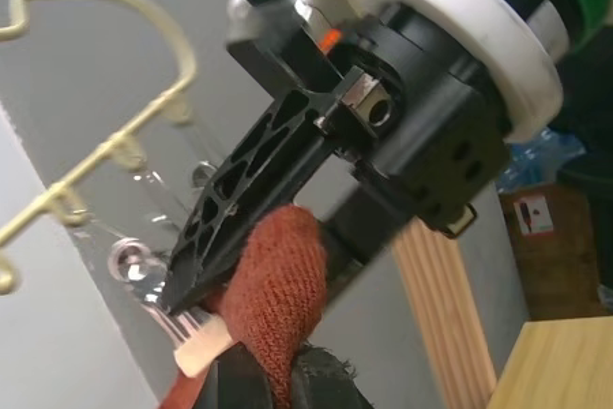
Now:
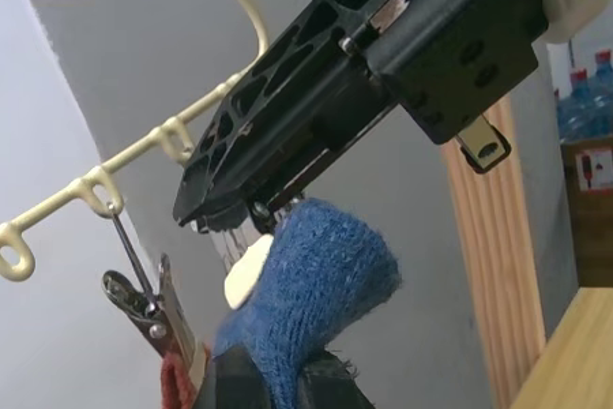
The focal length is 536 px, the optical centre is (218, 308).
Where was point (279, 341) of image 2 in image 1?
moved
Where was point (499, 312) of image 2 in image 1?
[452, 352]
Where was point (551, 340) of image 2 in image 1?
[502, 375]
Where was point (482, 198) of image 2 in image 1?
[419, 248]
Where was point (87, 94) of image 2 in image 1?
[49, 174]
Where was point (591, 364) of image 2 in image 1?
[541, 393]
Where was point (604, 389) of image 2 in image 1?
out of view
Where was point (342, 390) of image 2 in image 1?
on the gripper
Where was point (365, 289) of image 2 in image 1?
moved
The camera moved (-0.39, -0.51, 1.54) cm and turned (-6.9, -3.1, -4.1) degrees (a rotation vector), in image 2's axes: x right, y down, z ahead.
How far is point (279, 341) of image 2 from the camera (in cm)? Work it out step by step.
Match in image 1: it moved, so can't triangulate
Estimated depth ≈ 8.1 cm
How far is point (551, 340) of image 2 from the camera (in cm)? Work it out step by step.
Match in image 1: (502, 375)
Lens distortion: too large to triangulate
Estimated depth ≈ 39.3 cm
